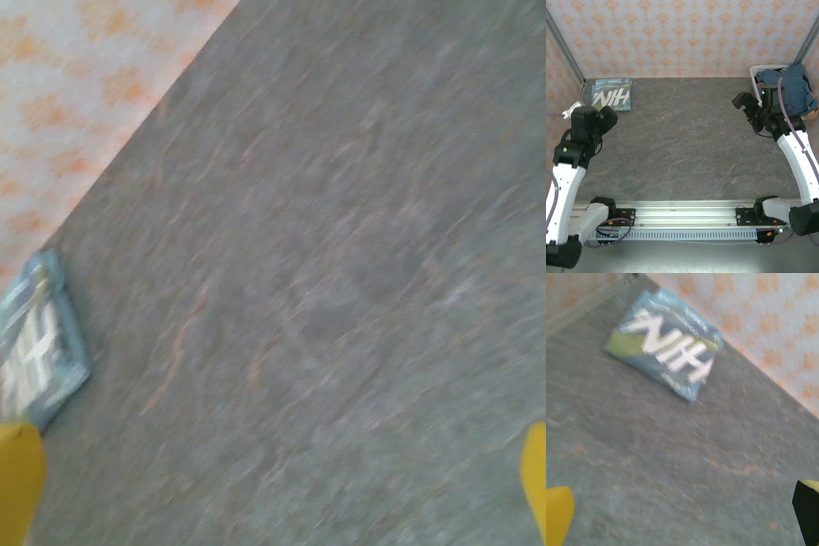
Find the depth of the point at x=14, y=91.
51.4 cm

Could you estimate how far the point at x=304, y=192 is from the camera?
42.3 cm

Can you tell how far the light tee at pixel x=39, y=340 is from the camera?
65.7 cm

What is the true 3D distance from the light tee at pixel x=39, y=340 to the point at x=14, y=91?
32.3 cm

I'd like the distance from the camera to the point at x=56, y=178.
65.2 cm

